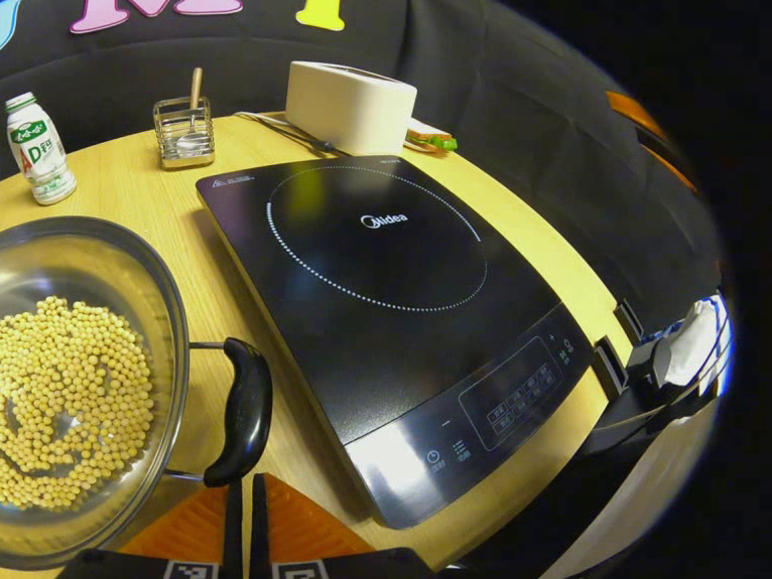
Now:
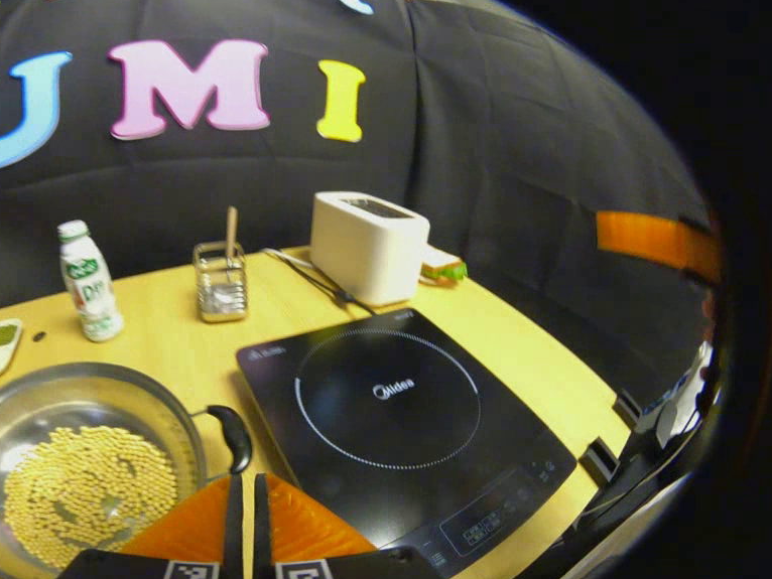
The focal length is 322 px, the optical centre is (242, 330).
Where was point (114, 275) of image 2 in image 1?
[67, 143]
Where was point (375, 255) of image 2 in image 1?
[357, 109]
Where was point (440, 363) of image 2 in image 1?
[435, 205]
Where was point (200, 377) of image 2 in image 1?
[159, 220]
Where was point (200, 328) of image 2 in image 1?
[159, 176]
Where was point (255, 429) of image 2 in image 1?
[223, 270]
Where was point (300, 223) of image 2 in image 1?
[276, 92]
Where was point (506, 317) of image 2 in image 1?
[500, 196]
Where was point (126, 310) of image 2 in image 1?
[80, 171]
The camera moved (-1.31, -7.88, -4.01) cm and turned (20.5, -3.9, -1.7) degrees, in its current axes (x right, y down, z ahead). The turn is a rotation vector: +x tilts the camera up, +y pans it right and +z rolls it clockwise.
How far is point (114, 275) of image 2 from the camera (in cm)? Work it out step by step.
Match in image 1: (67, 143)
Lens distortion: too large to triangulate
Estimated depth: about 67.9 cm
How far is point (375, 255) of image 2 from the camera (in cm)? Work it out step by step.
Match in image 1: (357, 109)
Lens distortion: too large to triangulate
Estimated depth: about 44.4 cm
